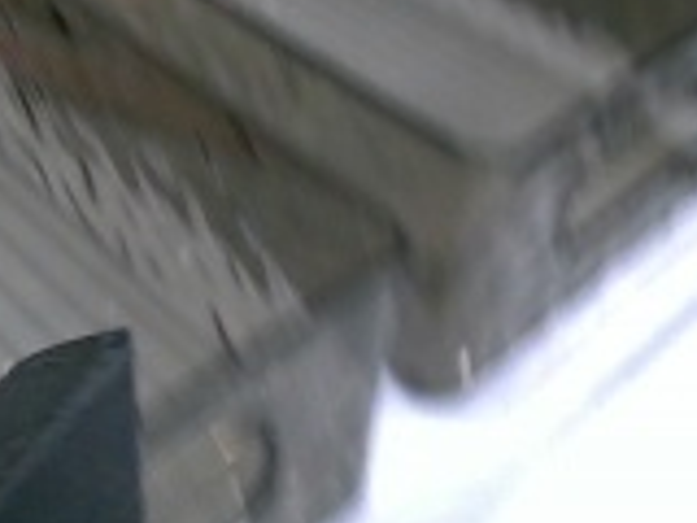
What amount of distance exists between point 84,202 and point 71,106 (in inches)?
1.19

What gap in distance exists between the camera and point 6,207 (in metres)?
0.271

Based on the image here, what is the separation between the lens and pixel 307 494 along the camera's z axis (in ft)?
0.622

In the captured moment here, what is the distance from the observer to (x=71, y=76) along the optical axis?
0.232m

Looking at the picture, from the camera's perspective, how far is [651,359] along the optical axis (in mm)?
251

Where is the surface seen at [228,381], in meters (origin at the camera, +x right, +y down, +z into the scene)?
(-0.018, 0.018, 0.142)

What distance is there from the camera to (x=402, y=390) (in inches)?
9.34

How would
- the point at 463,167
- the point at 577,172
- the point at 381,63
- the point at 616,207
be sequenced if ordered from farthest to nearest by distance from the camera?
1. the point at 381,63
2. the point at 616,207
3. the point at 577,172
4. the point at 463,167

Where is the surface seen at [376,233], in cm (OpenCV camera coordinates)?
(0.5, -0.5, 17.1)

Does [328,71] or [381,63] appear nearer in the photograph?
[328,71]

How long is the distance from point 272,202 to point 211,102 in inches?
0.92

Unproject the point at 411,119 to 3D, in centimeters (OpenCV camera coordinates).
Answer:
(1.3, -2.7, 18.7)

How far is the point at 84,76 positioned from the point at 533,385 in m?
0.133

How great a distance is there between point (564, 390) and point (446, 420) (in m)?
0.034

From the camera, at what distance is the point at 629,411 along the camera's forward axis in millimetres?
237

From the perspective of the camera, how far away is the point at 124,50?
209 millimetres

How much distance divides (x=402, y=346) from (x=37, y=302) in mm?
95

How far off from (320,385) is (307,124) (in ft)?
0.232

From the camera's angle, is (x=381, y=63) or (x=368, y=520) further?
(x=381, y=63)

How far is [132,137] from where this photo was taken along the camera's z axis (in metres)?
0.224

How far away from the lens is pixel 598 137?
8.19 inches

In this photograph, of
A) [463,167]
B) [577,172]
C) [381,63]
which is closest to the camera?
[463,167]

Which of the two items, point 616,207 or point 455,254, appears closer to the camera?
point 455,254
